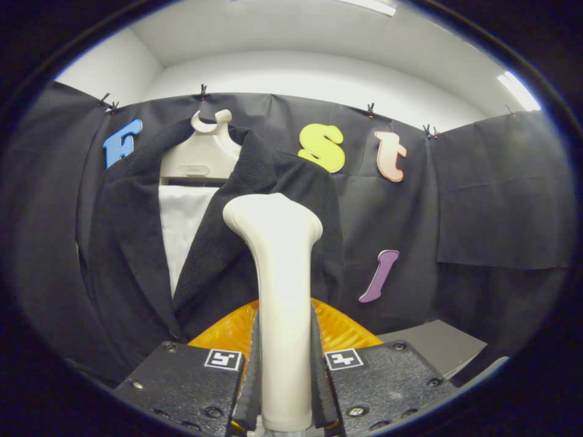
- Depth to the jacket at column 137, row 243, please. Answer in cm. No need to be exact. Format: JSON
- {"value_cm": 18}
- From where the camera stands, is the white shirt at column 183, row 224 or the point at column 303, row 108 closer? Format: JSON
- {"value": "white shirt at column 183, row 224"}
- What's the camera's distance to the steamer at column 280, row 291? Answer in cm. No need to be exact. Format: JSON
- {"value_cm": 11}
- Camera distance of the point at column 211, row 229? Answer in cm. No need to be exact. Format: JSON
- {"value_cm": 21}
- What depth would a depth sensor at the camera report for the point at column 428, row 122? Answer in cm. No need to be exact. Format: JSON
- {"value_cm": 86}
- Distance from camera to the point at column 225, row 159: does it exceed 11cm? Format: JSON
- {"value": true}
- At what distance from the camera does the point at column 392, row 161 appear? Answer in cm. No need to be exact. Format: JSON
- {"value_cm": 78}
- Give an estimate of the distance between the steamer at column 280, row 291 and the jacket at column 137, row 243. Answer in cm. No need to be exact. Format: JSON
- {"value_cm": 20}
